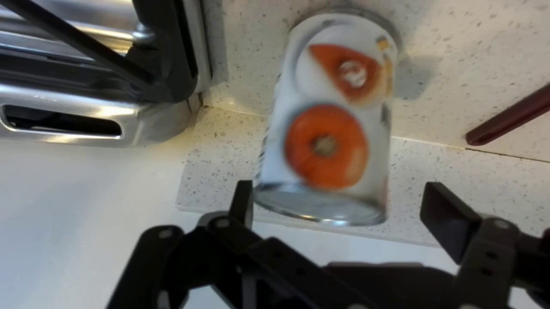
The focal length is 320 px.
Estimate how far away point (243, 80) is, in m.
0.27
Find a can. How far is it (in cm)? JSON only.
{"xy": [321, 179], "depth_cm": 14.9}
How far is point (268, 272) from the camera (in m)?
0.08
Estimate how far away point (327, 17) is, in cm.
18.4
